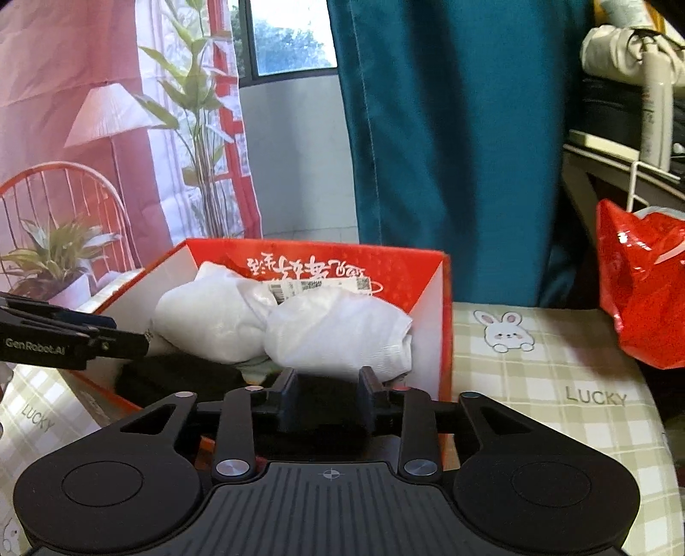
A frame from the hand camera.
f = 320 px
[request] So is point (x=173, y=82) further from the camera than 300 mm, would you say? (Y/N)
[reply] Y.
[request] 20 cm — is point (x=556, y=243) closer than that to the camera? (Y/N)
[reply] N.
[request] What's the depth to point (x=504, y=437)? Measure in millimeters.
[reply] About 61 mm.
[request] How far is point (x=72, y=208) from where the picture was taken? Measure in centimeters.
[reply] About 46.6 cm from the camera.
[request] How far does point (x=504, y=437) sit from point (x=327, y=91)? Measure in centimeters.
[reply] ~201.8 cm
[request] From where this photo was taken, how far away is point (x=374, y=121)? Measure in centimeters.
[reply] Depth: 36.2 cm.
